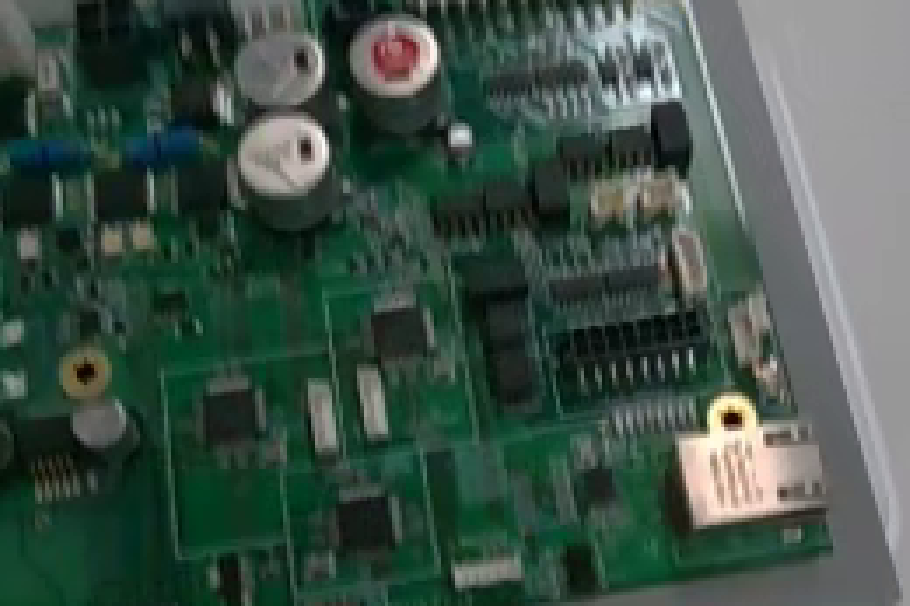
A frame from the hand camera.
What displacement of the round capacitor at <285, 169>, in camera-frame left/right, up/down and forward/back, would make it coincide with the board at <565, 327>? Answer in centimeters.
5 right / 3 down / 0 forward

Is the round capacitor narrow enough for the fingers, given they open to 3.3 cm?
Yep

